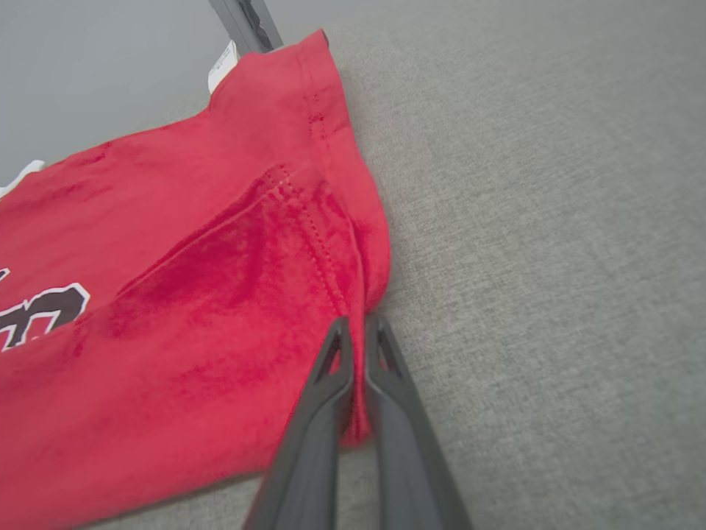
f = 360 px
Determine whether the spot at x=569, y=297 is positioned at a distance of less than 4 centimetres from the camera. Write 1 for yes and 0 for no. 0
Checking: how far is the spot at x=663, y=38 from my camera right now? Looks like 14.9 centimetres.
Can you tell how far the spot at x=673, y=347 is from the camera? About 8.2 centimetres.
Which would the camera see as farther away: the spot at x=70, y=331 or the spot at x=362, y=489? My answer is the spot at x=70, y=331.
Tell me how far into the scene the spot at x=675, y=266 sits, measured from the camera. Maybe 9.3 centimetres.
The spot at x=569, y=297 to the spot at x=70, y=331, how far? They're about 17.3 centimetres apart.
